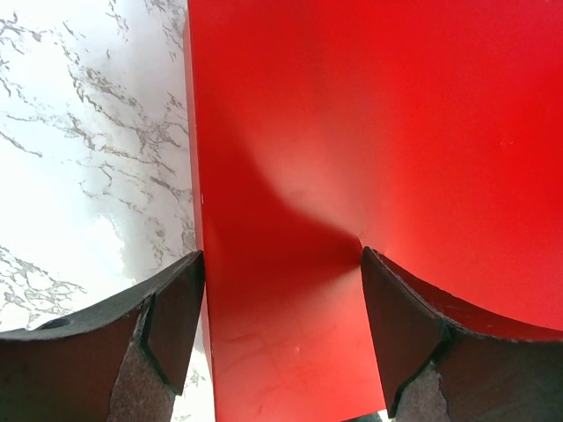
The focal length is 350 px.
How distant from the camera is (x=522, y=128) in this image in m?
0.164

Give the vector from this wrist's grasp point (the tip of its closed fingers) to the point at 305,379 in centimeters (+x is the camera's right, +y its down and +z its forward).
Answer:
(1.0, 5.7, 0.5)

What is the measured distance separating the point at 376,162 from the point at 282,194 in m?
0.043

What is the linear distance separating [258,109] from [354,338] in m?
0.109

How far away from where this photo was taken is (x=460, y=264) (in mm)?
168

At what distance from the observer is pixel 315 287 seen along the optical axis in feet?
0.479

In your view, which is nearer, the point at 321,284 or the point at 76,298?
the point at 321,284

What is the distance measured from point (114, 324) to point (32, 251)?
0.131 m

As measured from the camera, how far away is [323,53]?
12.9 cm

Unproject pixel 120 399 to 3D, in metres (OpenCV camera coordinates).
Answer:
(-0.036, 0.040, 0.073)

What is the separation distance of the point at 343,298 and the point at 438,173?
7.0 cm

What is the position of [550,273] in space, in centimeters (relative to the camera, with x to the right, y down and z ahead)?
(14.6, 3.4, 18.8)

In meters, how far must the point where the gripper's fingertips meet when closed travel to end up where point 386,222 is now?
0.047

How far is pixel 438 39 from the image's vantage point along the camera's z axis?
5.62 inches

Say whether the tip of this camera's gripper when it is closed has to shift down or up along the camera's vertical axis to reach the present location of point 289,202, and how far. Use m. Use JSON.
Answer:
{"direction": "up", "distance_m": 0.022}

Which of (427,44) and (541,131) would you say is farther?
(541,131)

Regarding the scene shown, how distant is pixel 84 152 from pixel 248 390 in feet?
0.444

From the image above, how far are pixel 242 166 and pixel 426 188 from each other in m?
0.083

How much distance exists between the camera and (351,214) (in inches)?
5.69

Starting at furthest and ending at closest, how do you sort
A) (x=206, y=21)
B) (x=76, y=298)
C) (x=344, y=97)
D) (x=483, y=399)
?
(x=76, y=298) → (x=344, y=97) → (x=206, y=21) → (x=483, y=399)

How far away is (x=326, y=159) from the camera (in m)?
0.137

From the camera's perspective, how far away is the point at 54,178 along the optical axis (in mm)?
164

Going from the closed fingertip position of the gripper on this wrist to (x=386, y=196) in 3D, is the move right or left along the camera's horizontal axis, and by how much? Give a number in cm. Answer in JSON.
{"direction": "right", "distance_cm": 4.5}

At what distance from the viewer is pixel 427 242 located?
0.159 metres

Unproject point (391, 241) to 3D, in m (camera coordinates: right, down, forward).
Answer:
(0.047, 0.013, 0.153)

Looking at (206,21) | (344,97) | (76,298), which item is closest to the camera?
(206,21)

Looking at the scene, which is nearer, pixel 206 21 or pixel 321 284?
pixel 206 21
